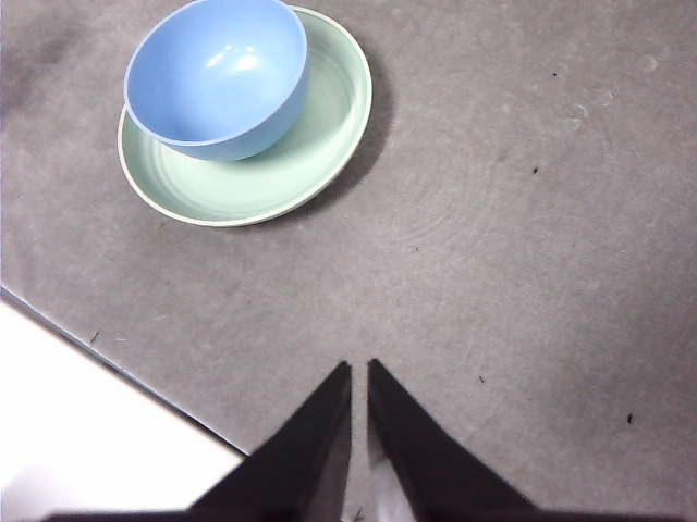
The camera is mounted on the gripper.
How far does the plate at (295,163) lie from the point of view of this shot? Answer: Around 370 mm
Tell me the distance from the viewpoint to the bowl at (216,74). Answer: Around 404 mm
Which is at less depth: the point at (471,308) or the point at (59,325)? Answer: The point at (471,308)
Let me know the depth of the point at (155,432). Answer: Around 318 mm
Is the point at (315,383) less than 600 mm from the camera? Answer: Yes
